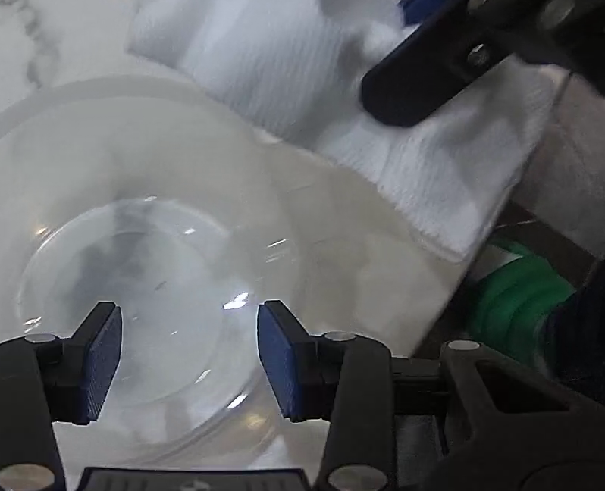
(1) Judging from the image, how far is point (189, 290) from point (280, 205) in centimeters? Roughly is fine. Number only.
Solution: 6
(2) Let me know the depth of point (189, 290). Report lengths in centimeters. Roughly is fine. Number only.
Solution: 26
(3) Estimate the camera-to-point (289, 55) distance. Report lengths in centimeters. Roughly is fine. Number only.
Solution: 13
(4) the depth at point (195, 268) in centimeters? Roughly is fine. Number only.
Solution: 27
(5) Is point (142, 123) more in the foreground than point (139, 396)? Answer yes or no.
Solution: No.
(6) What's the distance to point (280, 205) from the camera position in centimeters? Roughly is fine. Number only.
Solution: 28
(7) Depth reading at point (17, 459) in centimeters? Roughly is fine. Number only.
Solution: 6
